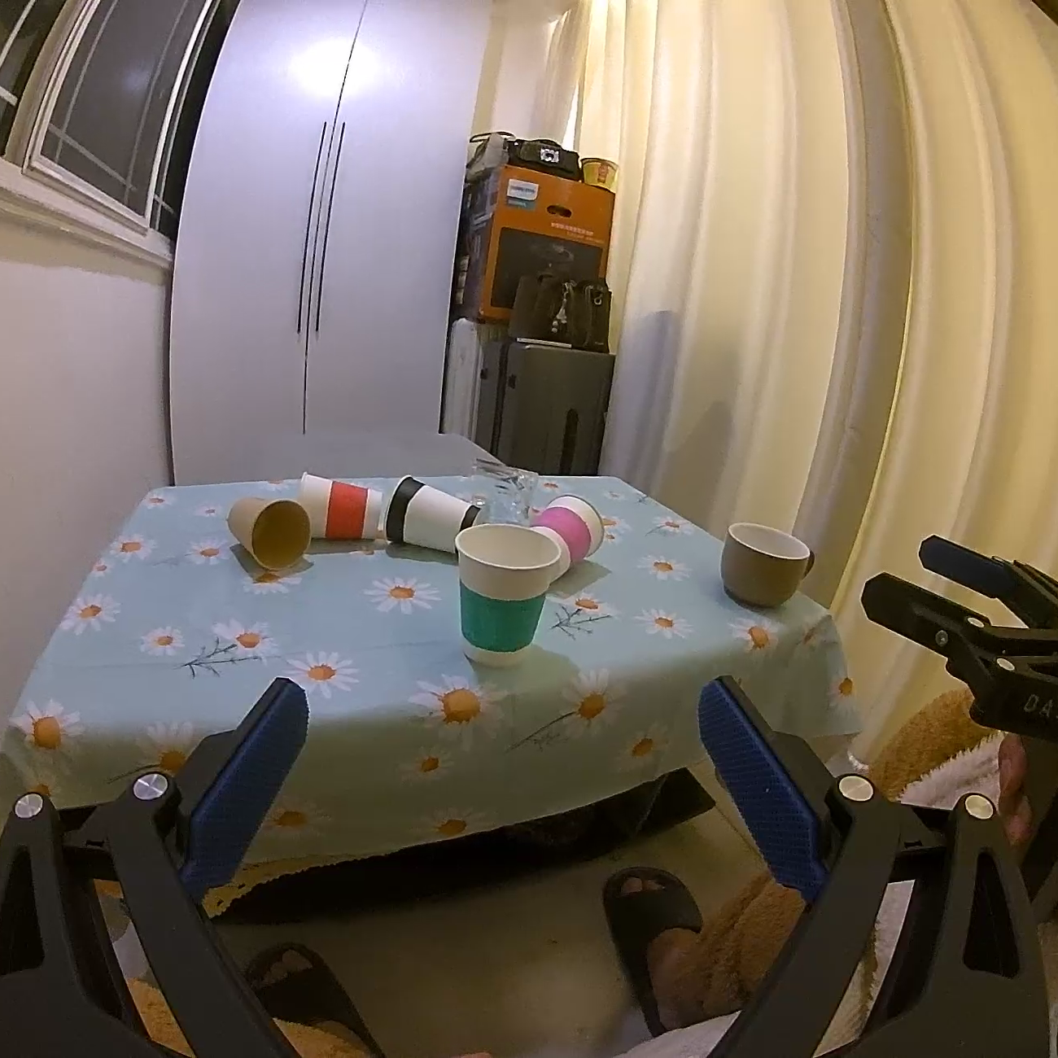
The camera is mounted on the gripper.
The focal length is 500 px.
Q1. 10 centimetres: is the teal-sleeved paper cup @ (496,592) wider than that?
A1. no

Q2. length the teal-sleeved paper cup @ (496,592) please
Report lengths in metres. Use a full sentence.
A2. A ruler laid along the teal-sleeved paper cup @ (496,592) would read about 0.107 metres.

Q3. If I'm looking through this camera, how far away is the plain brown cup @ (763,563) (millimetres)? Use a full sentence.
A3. The distance between the lens and the plain brown cup @ (763,563) is 475 millimetres.

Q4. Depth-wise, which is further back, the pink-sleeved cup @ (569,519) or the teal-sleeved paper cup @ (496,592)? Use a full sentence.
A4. Comparing the pink-sleeved cup @ (569,519) with the teal-sleeved paper cup @ (496,592), the object at greater depth is the pink-sleeved cup.

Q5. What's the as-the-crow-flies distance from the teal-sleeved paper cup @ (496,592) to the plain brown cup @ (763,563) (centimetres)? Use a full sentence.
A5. Measured point to point, the teal-sleeved paper cup @ (496,592) and the plain brown cup @ (763,563) are 30.5 centimetres apart.

